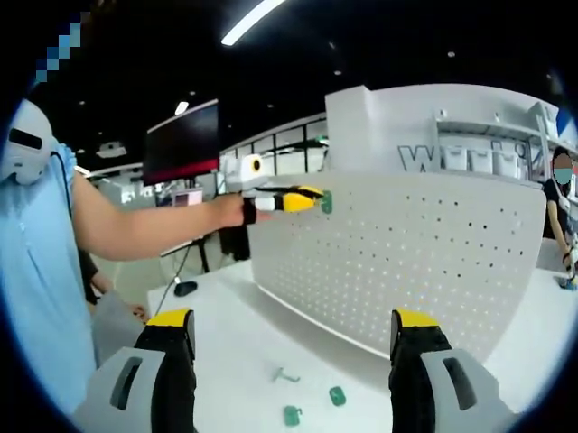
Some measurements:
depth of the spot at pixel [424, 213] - 0.229 meters
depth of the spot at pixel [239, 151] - 5.423 meters
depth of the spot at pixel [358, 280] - 0.336 meters
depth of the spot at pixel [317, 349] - 0.361 meters
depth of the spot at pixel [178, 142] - 0.752 meters
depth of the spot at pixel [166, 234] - 0.304 meters
